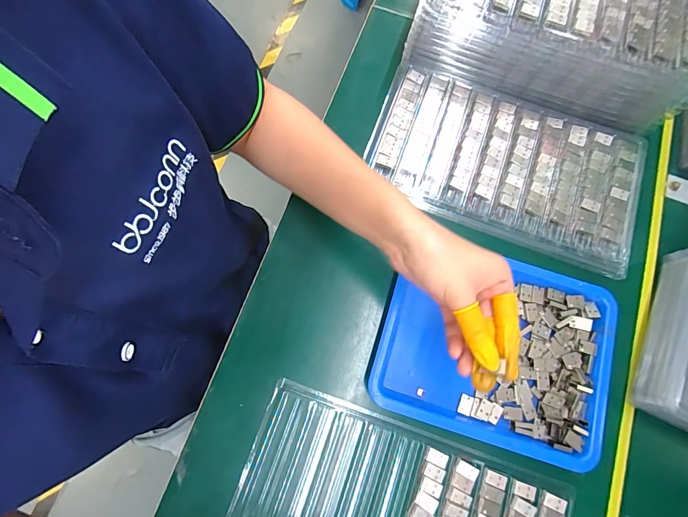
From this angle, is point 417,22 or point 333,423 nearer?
point 333,423

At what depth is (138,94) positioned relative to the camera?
0.188 meters

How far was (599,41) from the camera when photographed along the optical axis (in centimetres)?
36.0

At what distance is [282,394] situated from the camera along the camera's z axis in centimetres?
34.5

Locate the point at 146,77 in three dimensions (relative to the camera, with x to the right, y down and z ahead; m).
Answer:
(-0.104, -0.095, 0.190)

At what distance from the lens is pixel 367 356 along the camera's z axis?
361 millimetres

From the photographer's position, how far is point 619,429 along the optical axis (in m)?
0.361

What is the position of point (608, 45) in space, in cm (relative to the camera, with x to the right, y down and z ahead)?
(26.4, -21.2, 36.0)

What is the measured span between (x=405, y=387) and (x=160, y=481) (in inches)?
38.95

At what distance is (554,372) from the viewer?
35.1 cm

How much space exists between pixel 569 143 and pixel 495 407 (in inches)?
11.93

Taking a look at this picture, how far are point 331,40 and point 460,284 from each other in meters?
1.619

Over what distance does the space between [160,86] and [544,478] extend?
44.0 cm

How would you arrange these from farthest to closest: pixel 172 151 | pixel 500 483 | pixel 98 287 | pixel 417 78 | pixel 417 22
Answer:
pixel 417 78, pixel 417 22, pixel 500 483, pixel 172 151, pixel 98 287

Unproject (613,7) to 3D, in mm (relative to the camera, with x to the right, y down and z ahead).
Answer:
(276, -256, 370)

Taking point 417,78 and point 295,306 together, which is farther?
point 417,78

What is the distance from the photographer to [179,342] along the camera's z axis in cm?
26.2

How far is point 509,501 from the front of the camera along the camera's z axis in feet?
1.079

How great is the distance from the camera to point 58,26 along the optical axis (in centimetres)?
15.2

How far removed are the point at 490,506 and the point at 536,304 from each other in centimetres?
19.3

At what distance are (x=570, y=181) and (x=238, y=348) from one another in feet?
1.301

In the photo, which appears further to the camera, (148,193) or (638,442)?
(638,442)

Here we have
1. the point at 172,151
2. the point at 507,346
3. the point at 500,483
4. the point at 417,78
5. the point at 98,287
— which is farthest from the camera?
the point at 417,78
